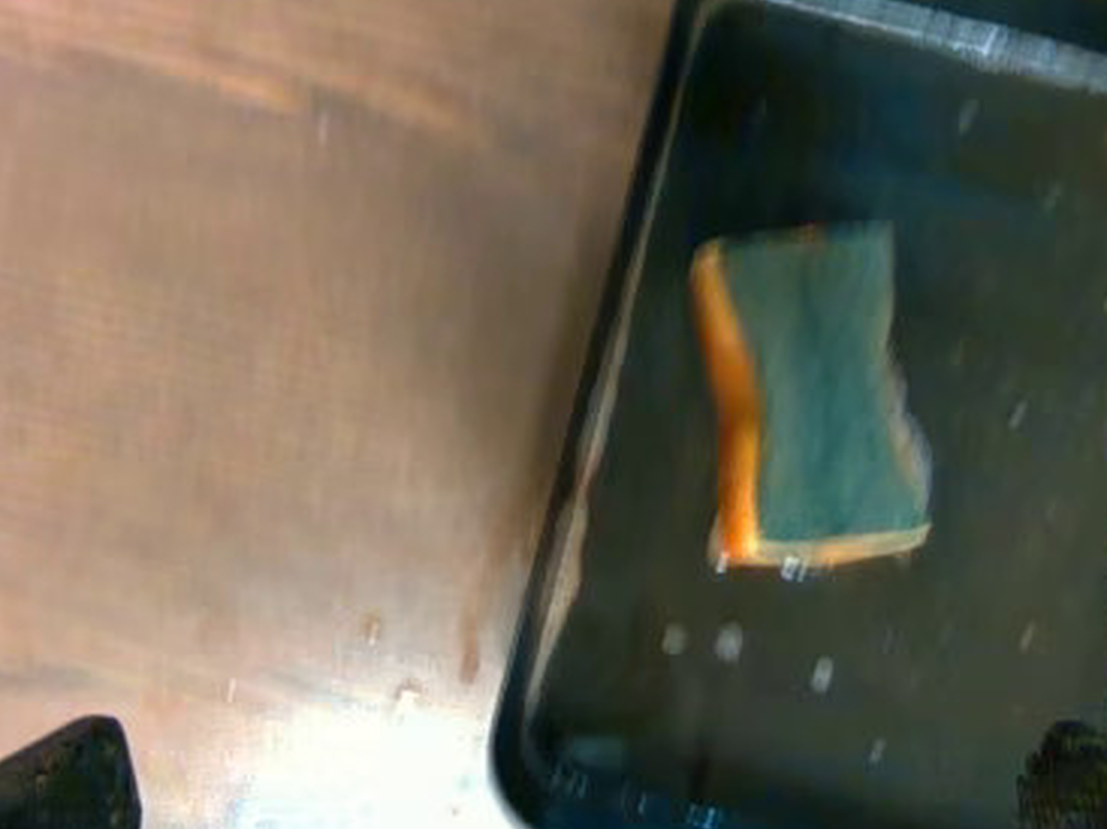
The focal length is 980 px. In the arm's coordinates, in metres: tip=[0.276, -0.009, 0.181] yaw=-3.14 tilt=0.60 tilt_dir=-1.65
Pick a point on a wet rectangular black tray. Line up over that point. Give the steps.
Wet rectangular black tray: at (951, 88)
Going straight down, the gripper lands at: (537, 638)
Error right in the picture ~ 0.127 m
Error up in the picture ~ 0.172 m
Picture right, in the arm's axes = (cos(yaw), sin(yaw)) = (cos(-3.14), sin(-3.14)) = (-1.000, -0.002)
Picture up, in the arm's axes = (-sin(yaw), cos(yaw)) = (0.002, -1.000)
Move = error right * picture right + error up * picture up = 0.127 * (-1.000, -0.002) + 0.172 * (0.002, -1.000) = (-0.127, -0.172) m
New position = tip + move = (0.276, -0.009) + (-0.127, -0.172) = (0.149, -0.181) m
Length of the move = sqrt((-0.127)**2 + (-0.172)**2) = 0.214 m
Lined up already (within 0.02 m)? 0.214 >= 0.02, so no
